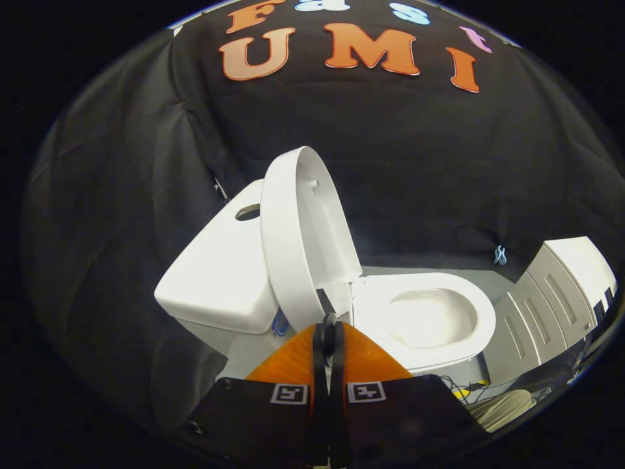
[request] Tell me the distance between the spot at (489,271) and the seat at (466,290). No need to be exact.
[reply] About 90 cm.
[request] When you look at this photo, can you tell me which of the two, the spot at (490,157) or the bowl at (427,316), is positioned farther away from the camera that took it?
[reply] The spot at (490,157).
[request] Which object, the seat at (466,290) or the spot at (236,103), has more distance to the camera?
[reply] The spot at (236,103).
[request] Camera distance of the spot at (489,271)? No need to be exact.
[reply] About 102 cm.
[request] Next: the spot at (385,136) or the spot at (480,294), which is closer to the camera?
[reply] The spot at (480,294).
[request] Distance of the bowl at (427,316) relative to the spot at (236,103)? No need to be exact.
[reply] About 115 cm.
